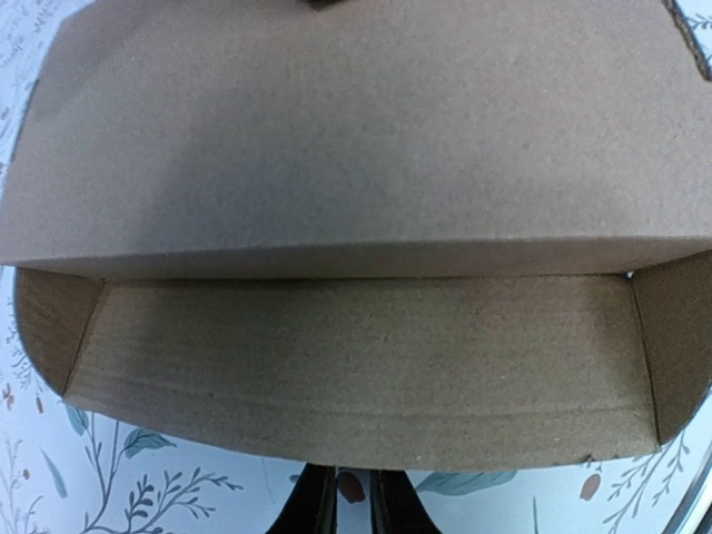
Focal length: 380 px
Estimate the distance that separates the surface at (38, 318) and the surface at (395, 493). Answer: 10.3 centimeters.
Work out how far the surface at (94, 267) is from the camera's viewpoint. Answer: 7.4 centimeters.
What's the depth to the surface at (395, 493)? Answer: 6.7 centimeters.
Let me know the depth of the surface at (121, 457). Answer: 11.2 centimeters.
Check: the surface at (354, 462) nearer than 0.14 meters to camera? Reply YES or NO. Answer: YES.
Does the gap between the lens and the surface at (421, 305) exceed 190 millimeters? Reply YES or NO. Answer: NO.
